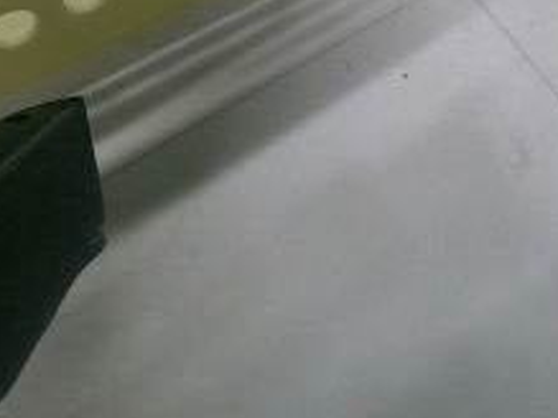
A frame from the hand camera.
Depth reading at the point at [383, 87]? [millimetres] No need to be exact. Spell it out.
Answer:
one hundred thirty-two millimetres
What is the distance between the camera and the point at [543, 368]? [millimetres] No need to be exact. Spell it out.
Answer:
one hundred eighteen millimetres
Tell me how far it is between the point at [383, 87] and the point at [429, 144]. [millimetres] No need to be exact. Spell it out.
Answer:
eighteen millimetres
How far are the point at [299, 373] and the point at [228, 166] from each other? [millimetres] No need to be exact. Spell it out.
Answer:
forty-six millimetres
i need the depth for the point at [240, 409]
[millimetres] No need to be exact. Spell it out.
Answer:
one hundred twelve millimetres
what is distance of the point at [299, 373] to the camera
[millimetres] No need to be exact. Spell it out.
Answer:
one hundred fourteen millimetres
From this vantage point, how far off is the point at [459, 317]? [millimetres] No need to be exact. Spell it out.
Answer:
one hundred nineteen millimetres
